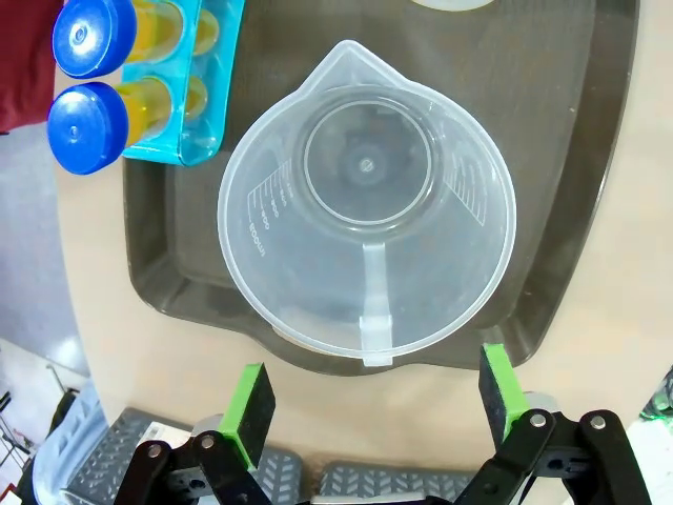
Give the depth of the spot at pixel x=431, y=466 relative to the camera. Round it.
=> approximately 35 cm
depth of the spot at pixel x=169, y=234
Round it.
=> approximately 25 cm
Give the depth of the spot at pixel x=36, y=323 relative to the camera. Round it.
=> approximately 156 cm
